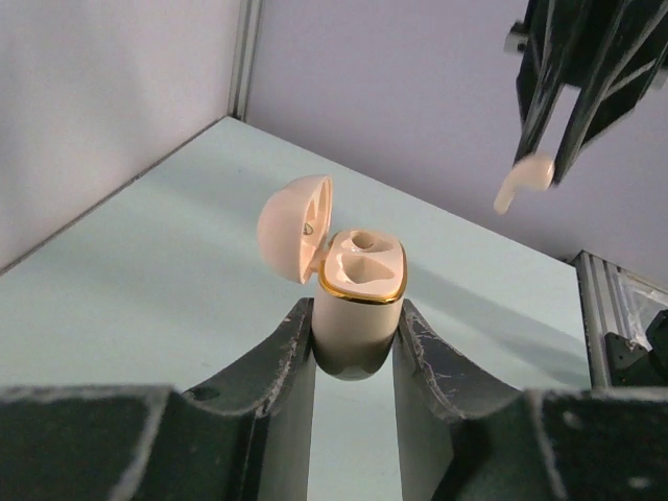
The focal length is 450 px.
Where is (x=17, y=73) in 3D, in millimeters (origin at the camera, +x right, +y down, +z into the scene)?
(-285, -160, 422)

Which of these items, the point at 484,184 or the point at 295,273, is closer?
the point at 295,273

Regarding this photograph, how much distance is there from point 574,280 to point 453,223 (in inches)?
9.28

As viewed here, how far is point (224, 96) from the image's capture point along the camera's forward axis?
829 millimetres

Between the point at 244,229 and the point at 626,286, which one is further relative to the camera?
the point at 626,286

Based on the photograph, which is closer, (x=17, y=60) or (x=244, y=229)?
(x=17, y=60)

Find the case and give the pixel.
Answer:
(360, 283)

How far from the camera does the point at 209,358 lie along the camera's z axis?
0.485 m

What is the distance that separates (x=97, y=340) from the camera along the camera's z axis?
0.469 m

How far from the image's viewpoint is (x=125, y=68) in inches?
21.69

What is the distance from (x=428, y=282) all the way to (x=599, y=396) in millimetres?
642

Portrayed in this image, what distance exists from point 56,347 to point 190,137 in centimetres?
42.3

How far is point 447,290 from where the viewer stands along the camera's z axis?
66.0 centimetres

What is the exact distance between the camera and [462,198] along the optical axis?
0.851 m

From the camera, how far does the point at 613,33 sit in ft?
0.551

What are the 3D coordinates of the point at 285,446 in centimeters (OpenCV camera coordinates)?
(-0.8, 3.3, 7.6)

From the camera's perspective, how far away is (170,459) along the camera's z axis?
1.59 inches

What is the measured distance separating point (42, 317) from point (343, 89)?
576 mm
